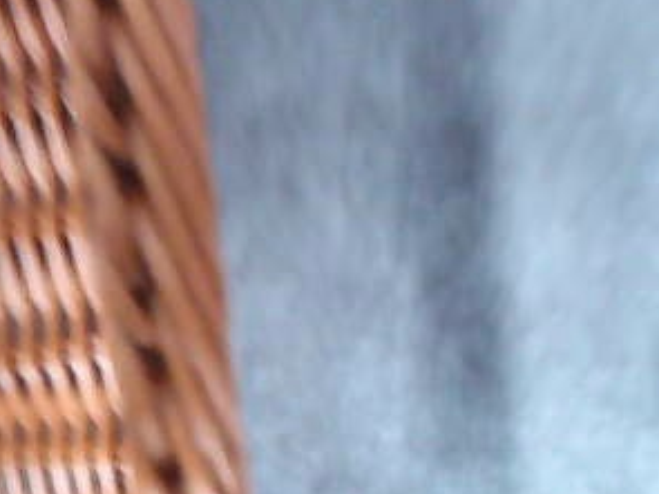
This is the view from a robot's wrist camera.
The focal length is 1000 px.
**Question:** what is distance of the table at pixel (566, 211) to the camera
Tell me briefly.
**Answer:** It's about 6.3in away.

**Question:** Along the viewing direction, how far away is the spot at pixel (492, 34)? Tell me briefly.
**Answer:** Around 6.3in.

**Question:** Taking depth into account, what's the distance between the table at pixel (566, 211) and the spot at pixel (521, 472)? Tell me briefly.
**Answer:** approx 1.7in

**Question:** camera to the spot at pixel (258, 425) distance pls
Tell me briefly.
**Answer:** Approximately 6.9in.

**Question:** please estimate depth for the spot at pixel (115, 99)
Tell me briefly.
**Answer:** Around 6.8in.

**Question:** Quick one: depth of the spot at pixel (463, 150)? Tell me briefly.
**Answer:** Approximately 6.4in.

